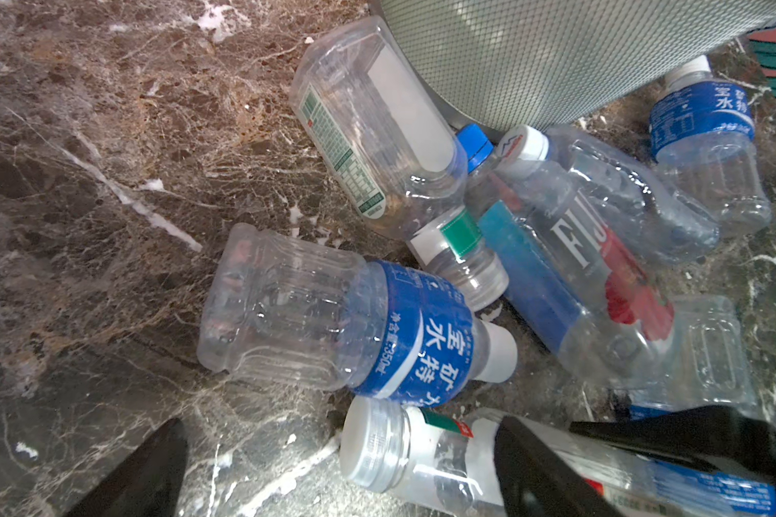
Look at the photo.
Can I get the width of the white-labelled bottle at (370, 118)? (in centimeters) Round it. -> 7 cm
Give me the longest visible dimension of the white-labelled bottle at (370, 118). (in centimeters) Round it. -> 16 cm
Give the 3D distance separating the white-labelled bottle at (370, 118) and the blue-labelled bottle at (315, 318). (in centimeters) Round it. -> 10 cm
Compute the depth of the blue-labelled bottle at (315, 318) in camera coordinates. (in centimeters) Round it. -> 14 cm
